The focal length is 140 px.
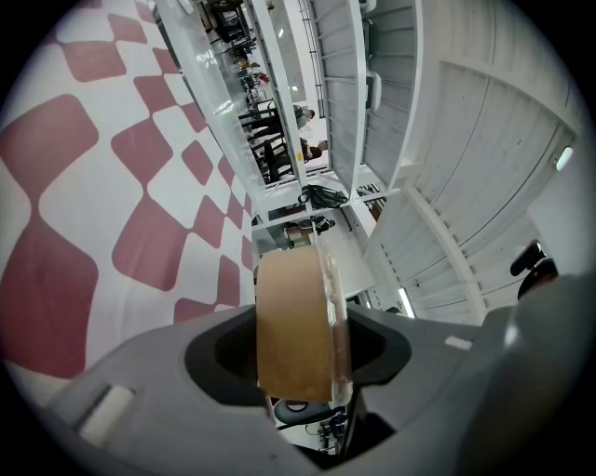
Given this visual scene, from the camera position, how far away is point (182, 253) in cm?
14.9

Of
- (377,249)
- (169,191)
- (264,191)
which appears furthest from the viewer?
(377,249)

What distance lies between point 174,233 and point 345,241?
5533 mm

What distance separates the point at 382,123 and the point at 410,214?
2.088 metres

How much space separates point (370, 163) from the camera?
4.951 ft

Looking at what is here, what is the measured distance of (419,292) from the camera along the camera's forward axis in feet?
7.886

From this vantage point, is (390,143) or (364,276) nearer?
(390,143)

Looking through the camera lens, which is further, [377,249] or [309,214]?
[377,249]

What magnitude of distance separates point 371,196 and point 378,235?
253.4cm

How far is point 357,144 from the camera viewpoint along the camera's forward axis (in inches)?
33.56

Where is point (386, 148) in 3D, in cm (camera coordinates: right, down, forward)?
(86.5, -86.0, 111.9)

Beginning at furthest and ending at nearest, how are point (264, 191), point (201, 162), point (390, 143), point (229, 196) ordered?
1. point (264, 191)
2. point (390, 143)
3. point (229, 196)
4. point (201, 162)

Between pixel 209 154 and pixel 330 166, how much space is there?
1.668m

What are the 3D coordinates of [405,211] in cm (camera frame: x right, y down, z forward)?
(223.5, -49.7, 248.6)

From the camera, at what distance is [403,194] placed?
2.215 metres

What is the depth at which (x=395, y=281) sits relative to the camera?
129.45 inches

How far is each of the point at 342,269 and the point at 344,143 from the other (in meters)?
4.534

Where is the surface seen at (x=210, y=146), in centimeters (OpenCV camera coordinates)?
(-20.1, -20.5, 26.1)

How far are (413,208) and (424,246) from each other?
29.96 inches

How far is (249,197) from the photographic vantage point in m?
0.462

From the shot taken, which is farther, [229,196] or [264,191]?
[264,191]

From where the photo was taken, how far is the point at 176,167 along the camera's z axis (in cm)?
15.5

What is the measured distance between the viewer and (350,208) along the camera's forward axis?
5130 mm
